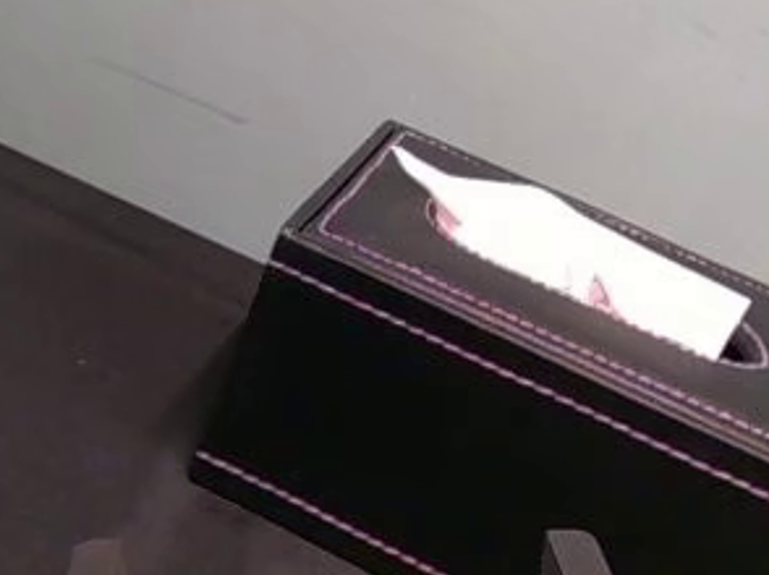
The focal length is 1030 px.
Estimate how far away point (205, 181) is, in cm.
76.2
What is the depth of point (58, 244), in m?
0.429
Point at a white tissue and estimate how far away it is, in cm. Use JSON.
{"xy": [524, 231], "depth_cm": 32.8}
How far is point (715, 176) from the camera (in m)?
0.640
